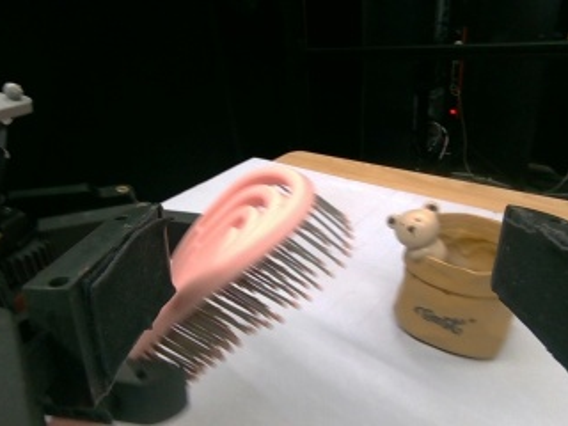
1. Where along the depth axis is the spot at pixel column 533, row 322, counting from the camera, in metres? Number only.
0.08
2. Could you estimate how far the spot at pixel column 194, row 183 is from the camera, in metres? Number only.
1.43
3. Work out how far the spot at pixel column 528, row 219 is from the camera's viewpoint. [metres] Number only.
0.08
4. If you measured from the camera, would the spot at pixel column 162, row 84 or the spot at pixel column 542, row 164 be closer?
spot at pixel column 162, row 84
